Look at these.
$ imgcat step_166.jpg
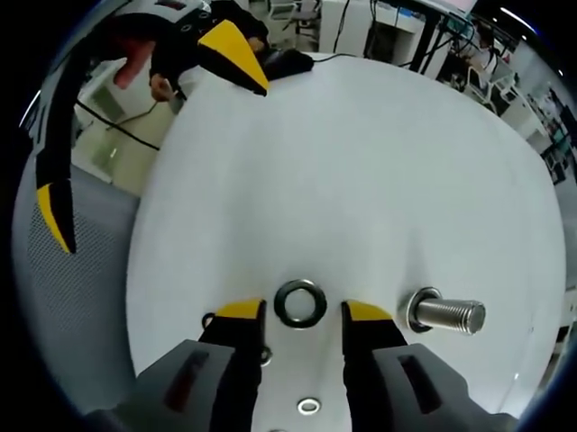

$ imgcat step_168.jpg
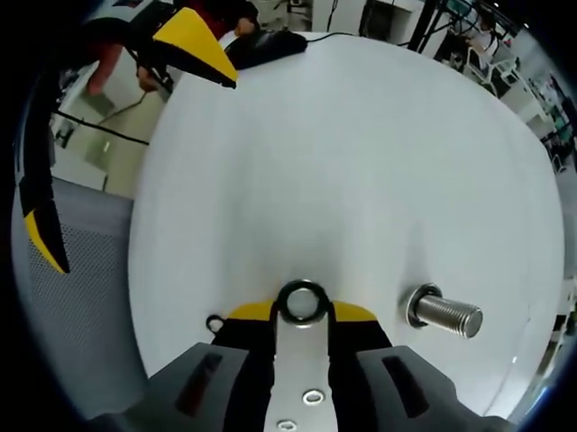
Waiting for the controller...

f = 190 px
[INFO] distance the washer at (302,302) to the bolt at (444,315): 95 mm
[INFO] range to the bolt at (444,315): 75 mm
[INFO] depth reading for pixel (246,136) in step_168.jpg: 151 mm
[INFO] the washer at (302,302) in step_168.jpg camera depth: 125 mm
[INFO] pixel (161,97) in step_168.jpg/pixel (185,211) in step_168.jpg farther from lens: pixel (161,97) in step_168.jpg
